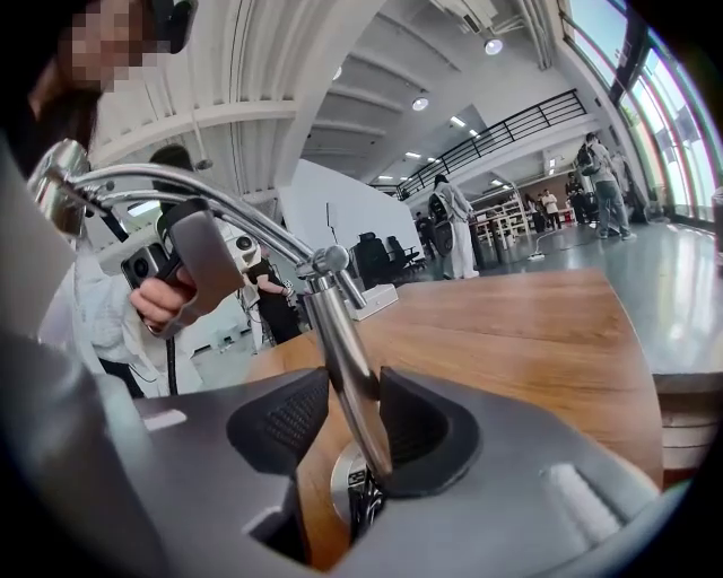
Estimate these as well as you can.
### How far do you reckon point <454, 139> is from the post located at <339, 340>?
8.24 m

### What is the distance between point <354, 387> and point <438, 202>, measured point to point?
2.58 m

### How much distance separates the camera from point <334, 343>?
0.10 m

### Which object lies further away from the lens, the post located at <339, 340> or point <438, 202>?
point <438, 202>

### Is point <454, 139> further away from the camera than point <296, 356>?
yes

